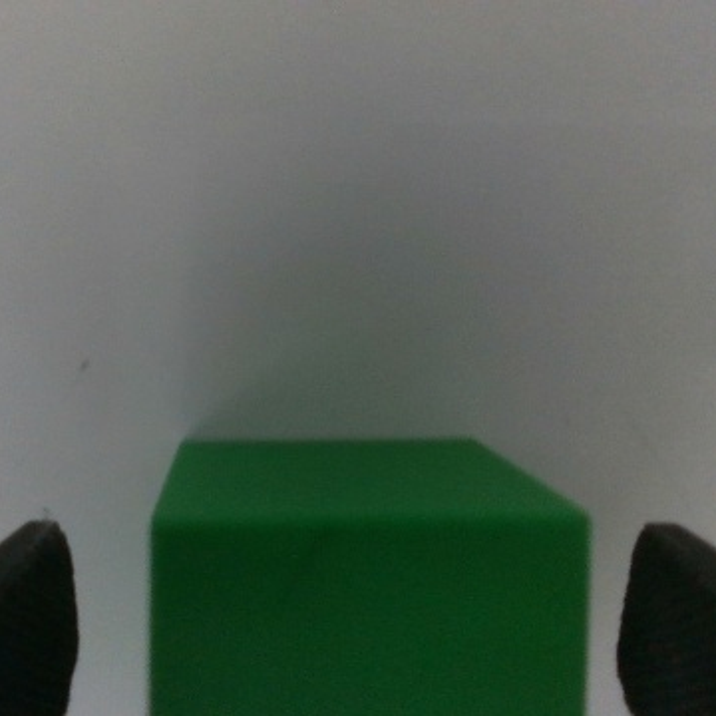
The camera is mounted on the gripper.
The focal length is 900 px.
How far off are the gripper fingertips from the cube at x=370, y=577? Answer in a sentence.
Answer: From the fingertips, the distance to the cube at x=370, y=577 comes to 0.2 in.
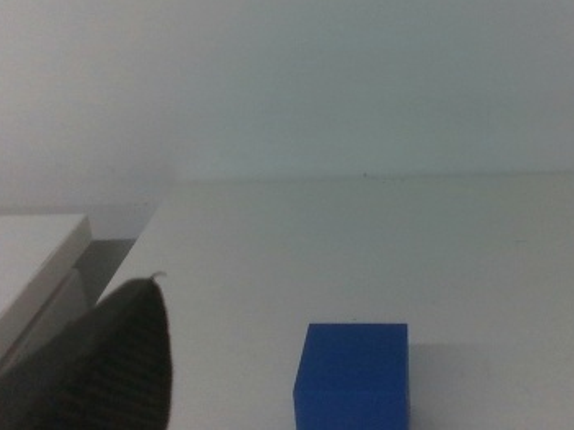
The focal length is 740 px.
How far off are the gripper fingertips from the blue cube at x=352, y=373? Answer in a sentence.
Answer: From the fingertips, the distance to the blue cube at x=352, y=373 comes to 9.6 in.
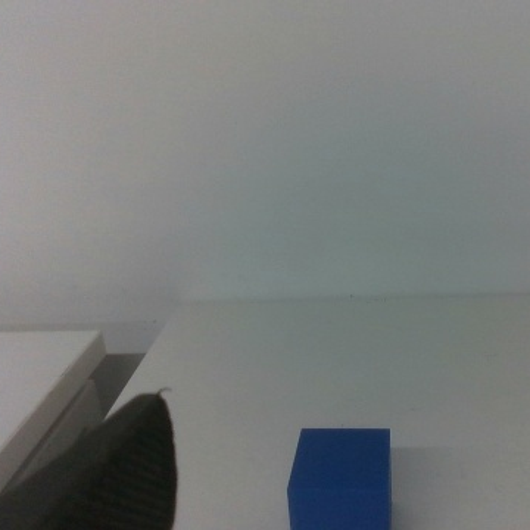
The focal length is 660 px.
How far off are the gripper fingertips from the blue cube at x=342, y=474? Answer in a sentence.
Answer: From the fingertips, the distance to the blue cube at x=342, y=474 comes to 9.5 in.
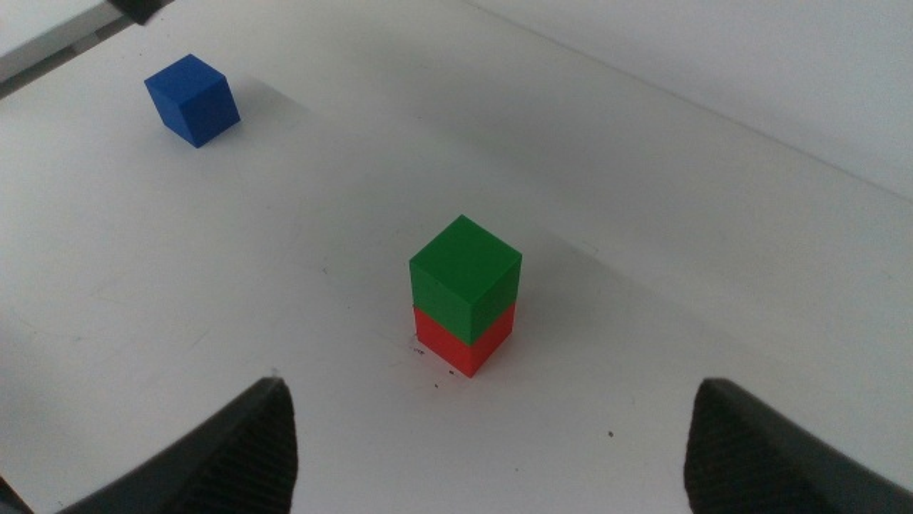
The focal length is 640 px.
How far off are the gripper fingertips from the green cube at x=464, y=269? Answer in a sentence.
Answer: From the fingertips, the distance to the green cube at x=464, y=269 comes to 10.6 in.
